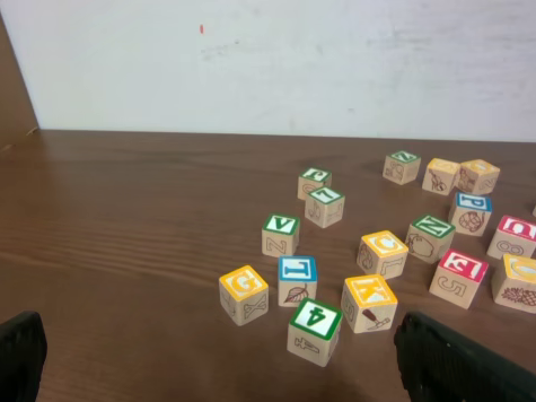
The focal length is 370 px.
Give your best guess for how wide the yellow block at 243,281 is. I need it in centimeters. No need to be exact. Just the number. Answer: 3
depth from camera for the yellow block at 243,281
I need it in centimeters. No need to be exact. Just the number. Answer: 29
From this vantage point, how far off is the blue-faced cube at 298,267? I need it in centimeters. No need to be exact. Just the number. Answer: 30
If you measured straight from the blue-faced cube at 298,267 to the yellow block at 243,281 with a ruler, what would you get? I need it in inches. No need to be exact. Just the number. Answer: 2
